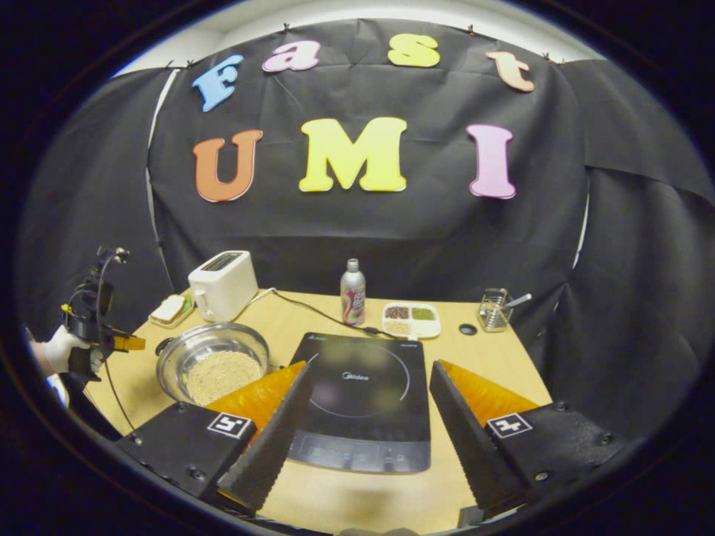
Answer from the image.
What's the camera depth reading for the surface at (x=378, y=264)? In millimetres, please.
809 mm
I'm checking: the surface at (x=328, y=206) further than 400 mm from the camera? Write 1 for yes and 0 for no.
1
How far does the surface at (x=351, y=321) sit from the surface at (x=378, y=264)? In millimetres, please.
258 mm
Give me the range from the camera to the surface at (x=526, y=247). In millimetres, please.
693 mm
